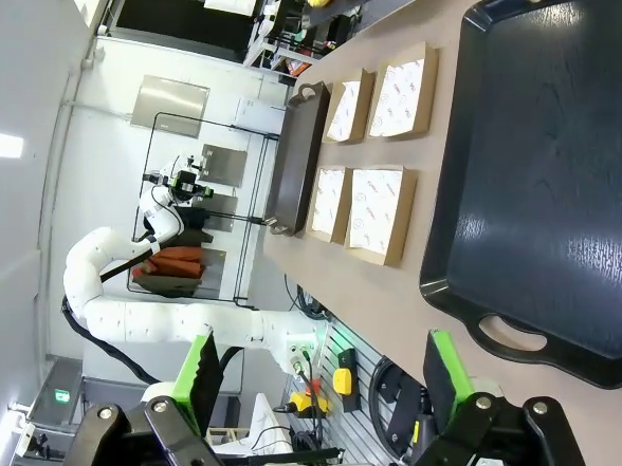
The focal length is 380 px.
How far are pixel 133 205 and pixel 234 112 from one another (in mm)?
1462

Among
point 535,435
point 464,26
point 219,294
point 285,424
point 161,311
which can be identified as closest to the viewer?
point 535,435

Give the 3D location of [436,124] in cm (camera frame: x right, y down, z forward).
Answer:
(17.6, -15.3, 50.6)

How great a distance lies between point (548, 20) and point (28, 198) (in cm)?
354.1

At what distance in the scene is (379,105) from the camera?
62.7 cm

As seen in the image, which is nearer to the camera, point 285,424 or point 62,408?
point 285,424

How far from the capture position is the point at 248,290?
435.0 cm

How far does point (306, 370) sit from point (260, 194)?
11.019 feet

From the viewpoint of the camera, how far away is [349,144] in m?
0.748

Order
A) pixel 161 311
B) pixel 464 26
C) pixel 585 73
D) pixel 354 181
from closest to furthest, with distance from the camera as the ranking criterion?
pixel 585 73 < pixel 464 26 < pixel 354 181 < pixel 161 311

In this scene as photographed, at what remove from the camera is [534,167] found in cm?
34.0

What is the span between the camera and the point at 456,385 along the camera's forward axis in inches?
3.78

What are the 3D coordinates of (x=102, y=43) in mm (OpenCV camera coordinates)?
(-2230, -2021, 3330)

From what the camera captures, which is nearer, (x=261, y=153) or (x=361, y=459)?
(x=361, y=459)

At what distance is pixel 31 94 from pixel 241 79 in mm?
2270

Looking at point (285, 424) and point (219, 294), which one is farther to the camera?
point (219, 294)

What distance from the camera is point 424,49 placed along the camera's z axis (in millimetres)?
519

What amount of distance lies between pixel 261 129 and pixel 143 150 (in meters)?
1.302

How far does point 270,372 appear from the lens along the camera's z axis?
337.2 cm

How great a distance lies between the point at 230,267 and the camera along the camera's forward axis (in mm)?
4236

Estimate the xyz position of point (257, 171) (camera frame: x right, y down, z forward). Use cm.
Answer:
(-58.9, -67.6, 417.7)

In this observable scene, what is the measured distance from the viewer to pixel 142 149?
3.683m

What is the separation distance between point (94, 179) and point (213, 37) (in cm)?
201.8
